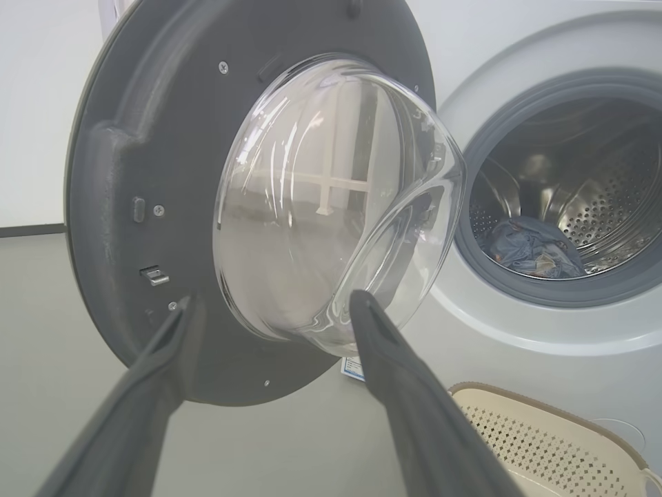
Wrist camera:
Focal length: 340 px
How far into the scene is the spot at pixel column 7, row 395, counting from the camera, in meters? Approximately 0.581 meters
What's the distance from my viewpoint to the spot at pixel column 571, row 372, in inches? Approximately 22.0 inches
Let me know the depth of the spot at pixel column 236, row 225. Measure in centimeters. Approximately 23.6 centimeters
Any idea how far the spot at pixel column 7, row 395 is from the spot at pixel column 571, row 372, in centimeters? Approximately 102.2 centimeters
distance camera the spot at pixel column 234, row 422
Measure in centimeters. Approximately 60.8 centimeters
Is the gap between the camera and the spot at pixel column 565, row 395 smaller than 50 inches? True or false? True
